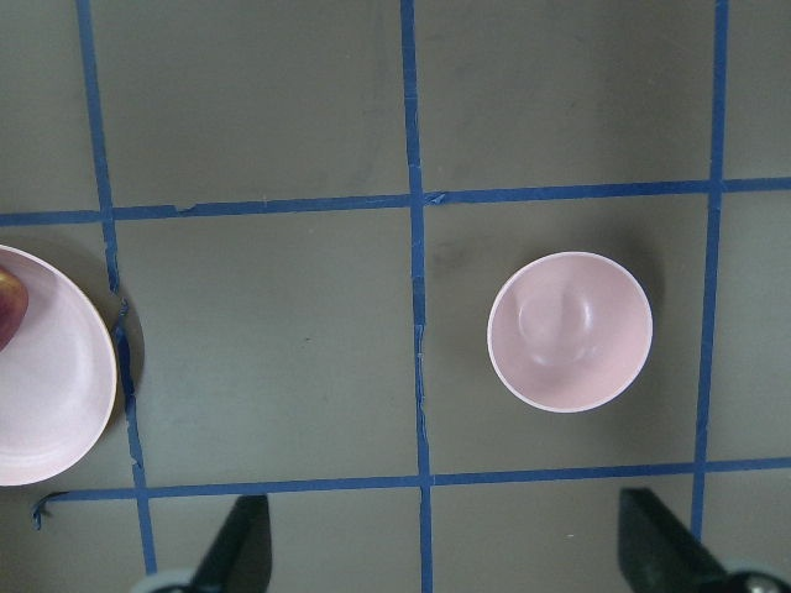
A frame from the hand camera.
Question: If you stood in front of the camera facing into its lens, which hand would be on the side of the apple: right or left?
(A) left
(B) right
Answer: B

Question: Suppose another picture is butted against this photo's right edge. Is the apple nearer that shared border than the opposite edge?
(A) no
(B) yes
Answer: A

